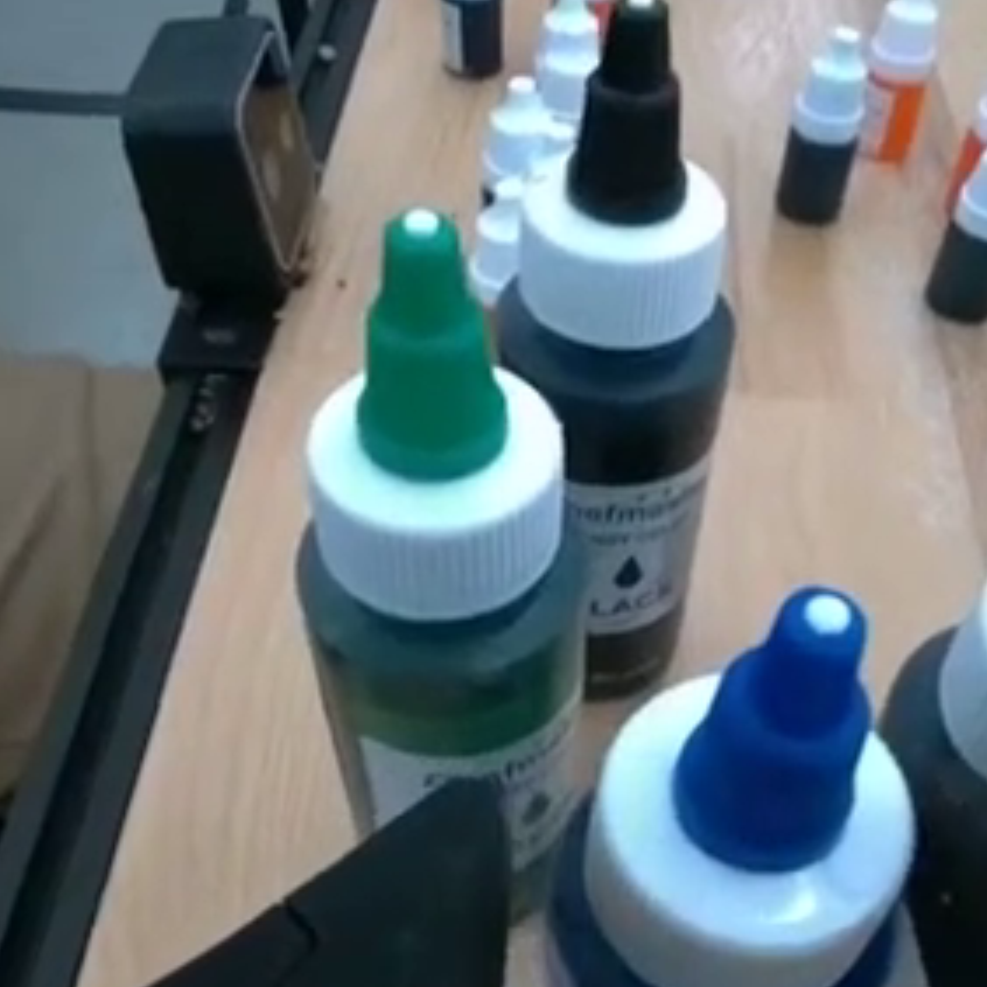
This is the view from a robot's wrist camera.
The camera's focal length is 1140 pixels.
Operator: To find the blue-tipped bottle @ [740, 845] in a copy of this photo flipped top-to-bottom, should you look on the right or left?
(a) left (b) right
Robot: b
Operator: Numbering them 1 and 2 from the left in this photo, which gets number 1, the blue-tipped bottle @ [740, 845] or the green-capped?
(a) the blue-tipped bottle (b) the green-capped
Robot: b
Operator: If you crop this photo from the bottom edge upward, is the green-capped the last of the two to be cut away, compared with the blue-tipped bottle @ [740, 845]?
(a) yes (b) no
Robot: a
